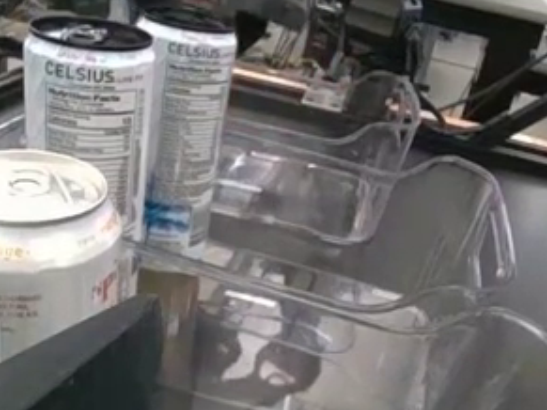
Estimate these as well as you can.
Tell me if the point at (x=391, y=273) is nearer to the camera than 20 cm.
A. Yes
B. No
B
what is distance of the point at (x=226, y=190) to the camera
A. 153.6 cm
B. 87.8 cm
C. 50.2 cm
C
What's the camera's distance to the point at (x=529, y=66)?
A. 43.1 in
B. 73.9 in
A
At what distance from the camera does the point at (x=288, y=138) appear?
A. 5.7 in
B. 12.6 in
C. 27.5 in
C
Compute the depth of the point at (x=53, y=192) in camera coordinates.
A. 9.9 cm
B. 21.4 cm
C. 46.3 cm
B
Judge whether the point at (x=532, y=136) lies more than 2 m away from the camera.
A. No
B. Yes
A
